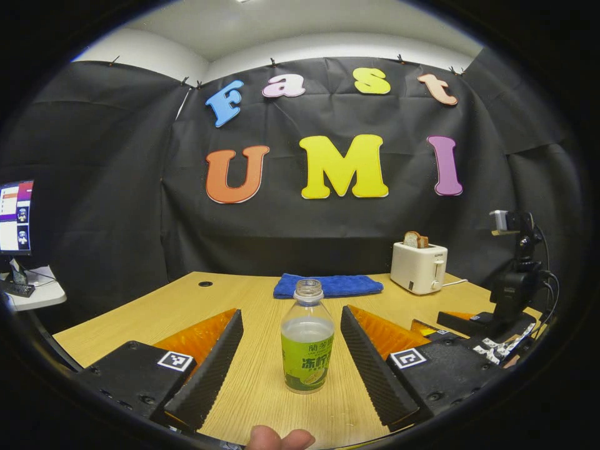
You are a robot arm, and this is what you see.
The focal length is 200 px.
Out of the spot at x=442, y=138 and the spot at x=248, y=371, which is closer in?
Answer:
spot at x=248, y=371
Tell me how far into the scene the wooden table at x=153, y=312 sits, measured from the camera. (in centimetres)
Answer:
35.7
The spot at x=356, y=191 is how far from the camera (centimetres)?
Answer:
70.8
